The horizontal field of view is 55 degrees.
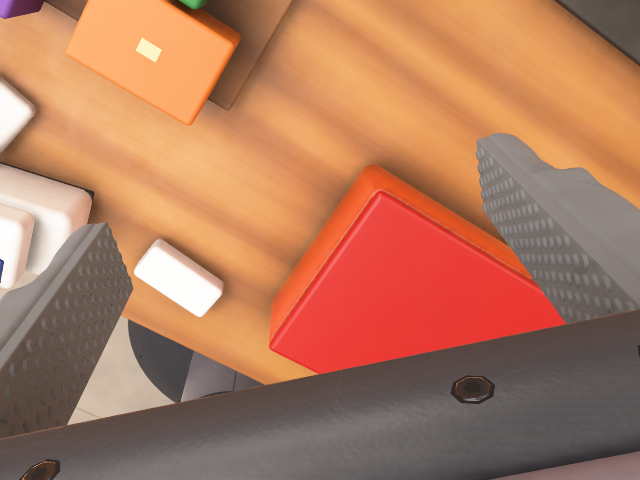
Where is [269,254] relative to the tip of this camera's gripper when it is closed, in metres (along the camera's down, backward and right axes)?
(0.018, -0.278, -0.031)

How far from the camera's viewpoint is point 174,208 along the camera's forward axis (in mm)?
445

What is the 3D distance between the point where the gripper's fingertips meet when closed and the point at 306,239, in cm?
27.4

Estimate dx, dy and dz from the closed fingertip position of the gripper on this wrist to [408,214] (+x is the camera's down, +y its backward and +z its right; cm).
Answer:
(-0.9, -20.0, 6.2)

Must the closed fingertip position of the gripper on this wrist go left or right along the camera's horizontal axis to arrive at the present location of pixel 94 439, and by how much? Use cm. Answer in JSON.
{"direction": "left", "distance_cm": 2.1}

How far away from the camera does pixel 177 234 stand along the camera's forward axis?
45.4 cm

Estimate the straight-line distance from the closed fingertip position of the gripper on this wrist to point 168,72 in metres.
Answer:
0.195

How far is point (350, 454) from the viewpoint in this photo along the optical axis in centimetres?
6.3

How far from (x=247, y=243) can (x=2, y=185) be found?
16.8 cm

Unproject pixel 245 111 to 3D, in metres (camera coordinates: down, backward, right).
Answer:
(-0.088, -0.418, -0.051)

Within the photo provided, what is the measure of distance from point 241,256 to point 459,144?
18.0 centimetres

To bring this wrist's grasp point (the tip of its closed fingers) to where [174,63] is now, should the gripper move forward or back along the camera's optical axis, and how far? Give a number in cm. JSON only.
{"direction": "forward", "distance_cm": 15.4}

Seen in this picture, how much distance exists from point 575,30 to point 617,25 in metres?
0.025

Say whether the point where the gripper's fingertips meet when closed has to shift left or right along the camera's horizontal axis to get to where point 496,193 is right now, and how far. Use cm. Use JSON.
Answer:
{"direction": "right", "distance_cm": 5.4}

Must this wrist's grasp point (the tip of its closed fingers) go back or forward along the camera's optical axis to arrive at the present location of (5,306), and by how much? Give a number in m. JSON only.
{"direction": "back", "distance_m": 0.043}

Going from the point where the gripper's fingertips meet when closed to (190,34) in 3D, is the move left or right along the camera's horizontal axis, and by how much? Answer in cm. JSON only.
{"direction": "left", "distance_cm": 6.4}

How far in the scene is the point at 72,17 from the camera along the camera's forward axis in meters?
0.375

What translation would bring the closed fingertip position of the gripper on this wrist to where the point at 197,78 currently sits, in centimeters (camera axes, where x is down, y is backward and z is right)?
(-8.4, -15.8, -6.2)

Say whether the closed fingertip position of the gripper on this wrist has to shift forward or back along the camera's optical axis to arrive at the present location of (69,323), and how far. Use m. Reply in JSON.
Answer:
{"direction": "back", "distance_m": 0.039}

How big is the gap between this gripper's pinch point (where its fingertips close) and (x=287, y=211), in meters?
0.265
